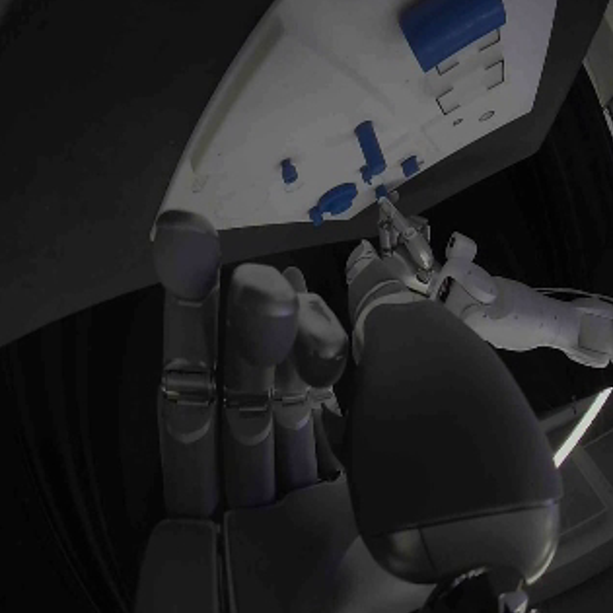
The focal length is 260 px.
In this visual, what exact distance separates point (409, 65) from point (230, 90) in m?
0.133

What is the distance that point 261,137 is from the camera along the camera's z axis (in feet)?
0.574

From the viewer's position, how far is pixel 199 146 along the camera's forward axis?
16.7 centimetres

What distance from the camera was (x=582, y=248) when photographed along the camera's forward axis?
0.807 meters

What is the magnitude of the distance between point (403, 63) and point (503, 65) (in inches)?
3.47

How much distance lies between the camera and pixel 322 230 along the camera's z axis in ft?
1.757

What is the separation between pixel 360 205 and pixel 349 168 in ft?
0.564

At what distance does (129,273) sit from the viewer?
30.2 centimetres

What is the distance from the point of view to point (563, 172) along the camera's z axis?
82.3 cm

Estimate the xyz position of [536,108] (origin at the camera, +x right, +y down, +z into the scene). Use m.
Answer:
(0.338, -0.260, 0.256)

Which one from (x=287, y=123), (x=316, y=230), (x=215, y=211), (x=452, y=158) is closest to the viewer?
(x=287, y=123)

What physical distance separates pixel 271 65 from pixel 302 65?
1.9 centimetres

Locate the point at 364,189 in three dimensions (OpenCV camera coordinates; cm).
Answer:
(9.1, -15.4, 40.5)

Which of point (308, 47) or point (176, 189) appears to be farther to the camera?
point (176, 189)

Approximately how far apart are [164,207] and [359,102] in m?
0.178

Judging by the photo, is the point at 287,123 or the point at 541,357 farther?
the point at 541,357

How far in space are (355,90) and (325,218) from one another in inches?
11.65

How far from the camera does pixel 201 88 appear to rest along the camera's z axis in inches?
5.43

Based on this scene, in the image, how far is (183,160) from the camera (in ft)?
0.592

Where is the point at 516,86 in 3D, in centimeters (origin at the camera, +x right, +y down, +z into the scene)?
(22.5, -21.0, 19.3)

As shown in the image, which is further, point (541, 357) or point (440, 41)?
point (541, 357)

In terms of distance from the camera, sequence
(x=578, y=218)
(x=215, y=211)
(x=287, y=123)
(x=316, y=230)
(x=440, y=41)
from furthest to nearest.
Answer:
(x=578, y=218) → (x=316, y=230) → (x=215, y=211) → (x=287, y=123) → (x=440, y=41)

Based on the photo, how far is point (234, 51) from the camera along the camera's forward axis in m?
0.124
